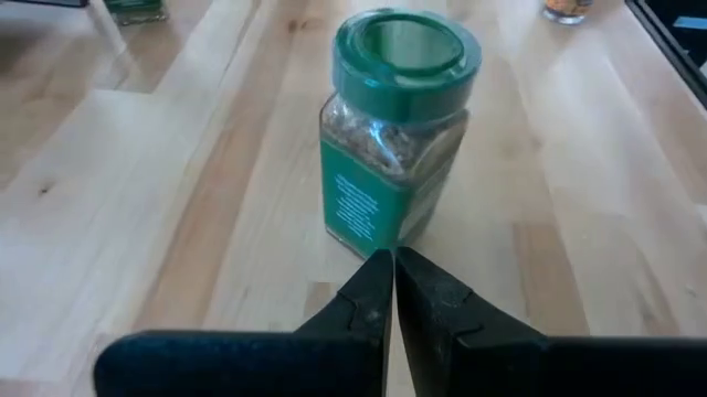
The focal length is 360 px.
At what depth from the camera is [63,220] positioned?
0.613ft

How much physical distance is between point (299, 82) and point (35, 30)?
8.83 inches

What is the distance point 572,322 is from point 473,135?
0.127 meters

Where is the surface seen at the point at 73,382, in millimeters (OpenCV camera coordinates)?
(-115, 74, 144)

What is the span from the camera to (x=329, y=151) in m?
0.131

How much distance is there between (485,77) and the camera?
0.280 m

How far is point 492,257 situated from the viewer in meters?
0.187

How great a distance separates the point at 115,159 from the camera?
0.698 feet

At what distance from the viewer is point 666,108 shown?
0.268 metres

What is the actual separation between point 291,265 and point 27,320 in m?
0.117

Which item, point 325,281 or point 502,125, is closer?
point 325,281

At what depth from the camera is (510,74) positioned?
0.283 meters

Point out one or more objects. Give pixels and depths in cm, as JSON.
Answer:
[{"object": "green lid", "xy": [400, 50], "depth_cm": 11.6}]

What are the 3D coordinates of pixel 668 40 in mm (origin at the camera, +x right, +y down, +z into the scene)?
(289, -149, 327)

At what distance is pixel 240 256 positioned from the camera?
0.180m

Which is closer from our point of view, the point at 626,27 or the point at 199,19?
the point at 199,19

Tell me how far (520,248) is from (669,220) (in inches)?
3.84

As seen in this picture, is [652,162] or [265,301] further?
[652,162]
